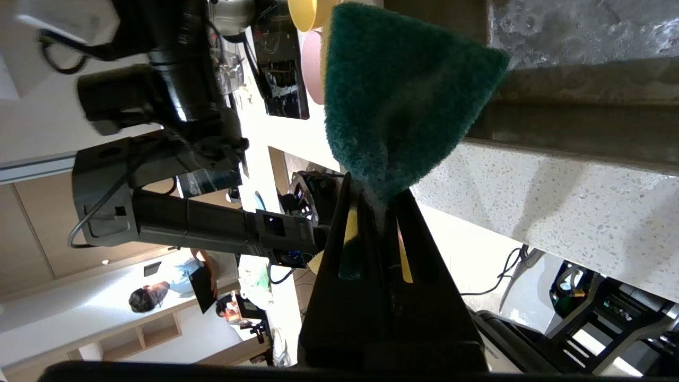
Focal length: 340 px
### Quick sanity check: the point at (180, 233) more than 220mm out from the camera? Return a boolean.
True

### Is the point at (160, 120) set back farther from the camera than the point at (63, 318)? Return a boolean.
False

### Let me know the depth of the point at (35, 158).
Roughly 1435mm.

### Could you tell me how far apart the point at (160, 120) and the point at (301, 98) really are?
Roughly 466mm.

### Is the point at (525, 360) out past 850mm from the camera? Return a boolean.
False

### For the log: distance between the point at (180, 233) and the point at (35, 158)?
Roughly 1460mm.

